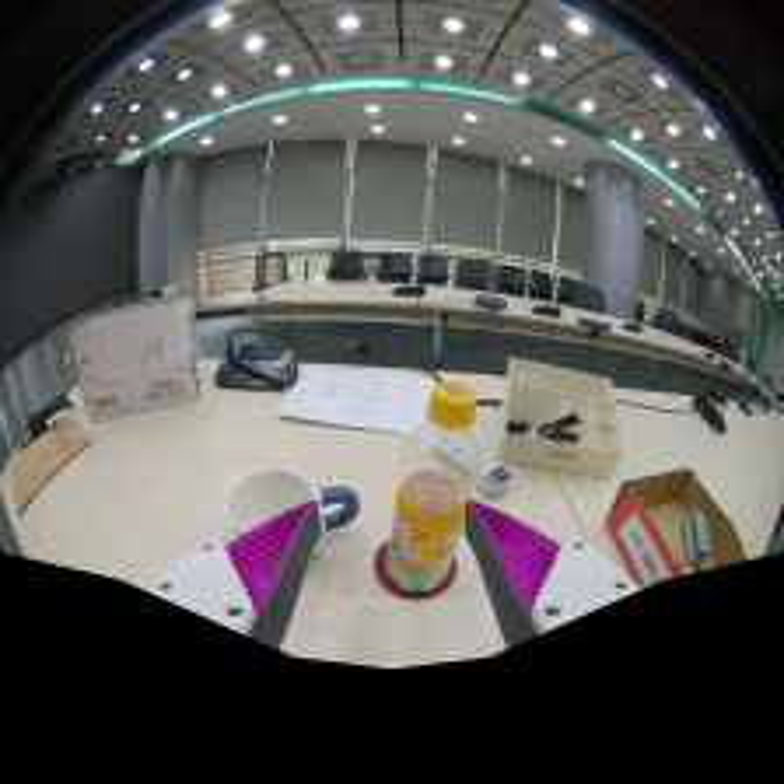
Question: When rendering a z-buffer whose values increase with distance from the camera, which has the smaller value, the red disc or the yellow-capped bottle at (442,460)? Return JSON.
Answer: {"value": "the yellow-capped bottle"}

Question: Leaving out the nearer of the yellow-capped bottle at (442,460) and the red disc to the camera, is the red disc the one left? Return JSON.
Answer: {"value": "yes"}

